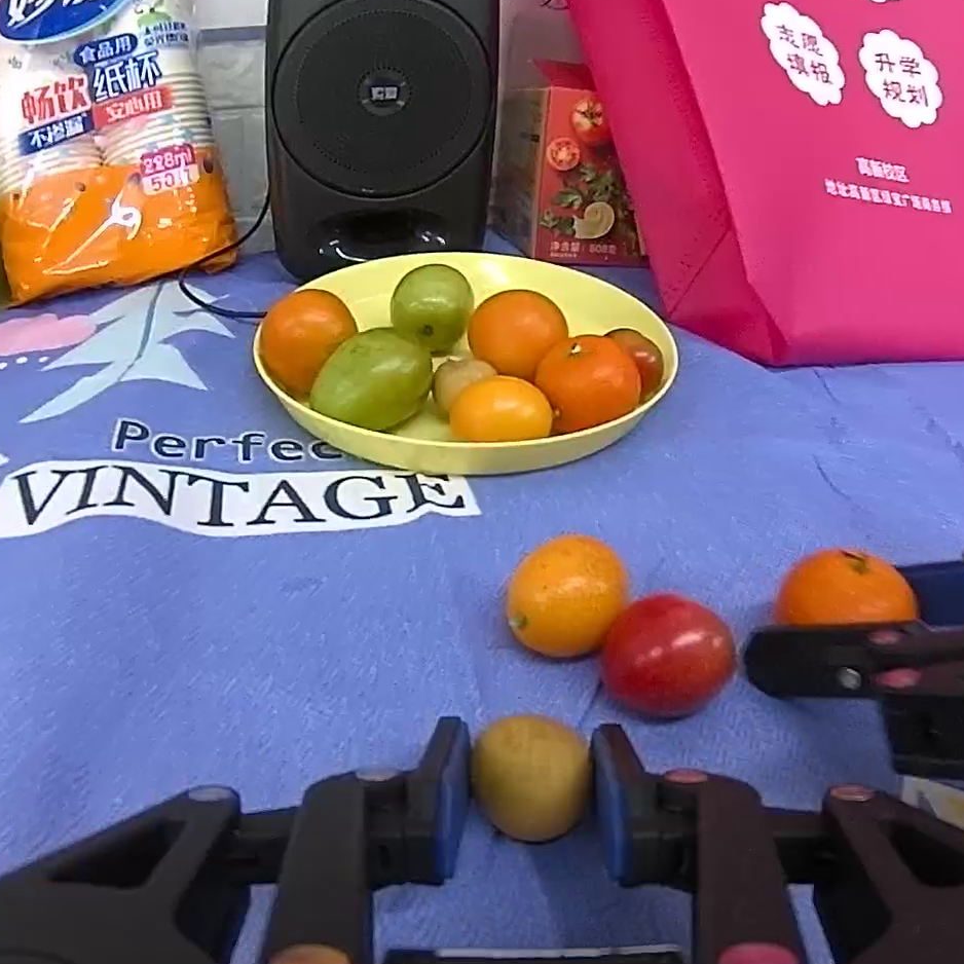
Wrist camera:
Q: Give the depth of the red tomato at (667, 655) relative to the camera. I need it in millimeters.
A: 175mm
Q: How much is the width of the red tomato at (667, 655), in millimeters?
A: 31mm
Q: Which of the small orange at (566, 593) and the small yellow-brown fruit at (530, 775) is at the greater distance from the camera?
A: the small orange
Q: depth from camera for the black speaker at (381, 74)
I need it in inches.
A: 13.3in
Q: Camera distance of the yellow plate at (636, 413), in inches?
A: 11.0in
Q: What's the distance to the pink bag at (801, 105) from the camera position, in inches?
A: 13.8in
